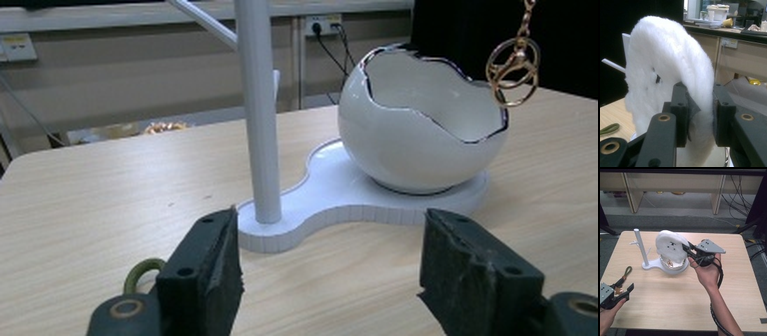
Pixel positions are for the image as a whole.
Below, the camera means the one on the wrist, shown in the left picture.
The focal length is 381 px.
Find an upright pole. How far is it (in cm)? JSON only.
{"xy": [257, 105], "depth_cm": 23.9}
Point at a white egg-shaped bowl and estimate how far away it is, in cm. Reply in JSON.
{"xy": [420, 131], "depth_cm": 26.1}
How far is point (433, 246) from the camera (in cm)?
9.8
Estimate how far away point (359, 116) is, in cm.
28.5
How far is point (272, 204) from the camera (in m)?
0.278
